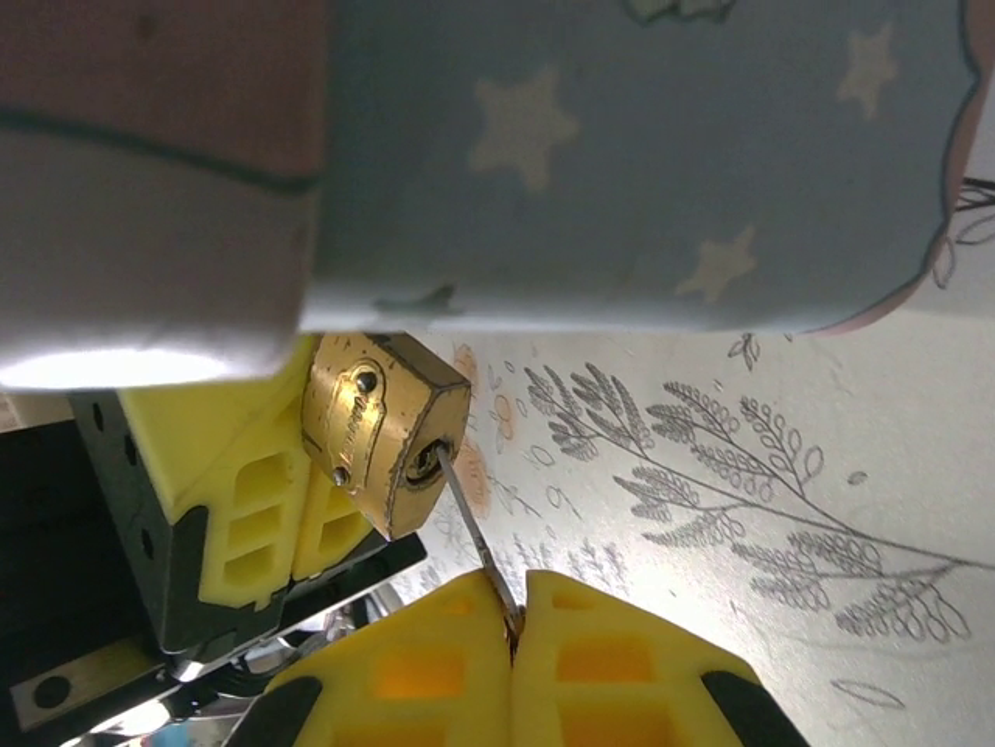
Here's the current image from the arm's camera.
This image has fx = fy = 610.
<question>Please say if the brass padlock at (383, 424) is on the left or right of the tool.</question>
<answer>left</answer>
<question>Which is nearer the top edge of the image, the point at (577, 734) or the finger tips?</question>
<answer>the finger tips</answer>
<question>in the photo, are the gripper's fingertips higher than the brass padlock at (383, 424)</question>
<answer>no</answer>
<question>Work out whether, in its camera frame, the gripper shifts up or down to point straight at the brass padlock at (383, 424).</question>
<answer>up</answer>
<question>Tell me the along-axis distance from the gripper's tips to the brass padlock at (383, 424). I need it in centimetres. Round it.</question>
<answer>about 1 cm</answer>
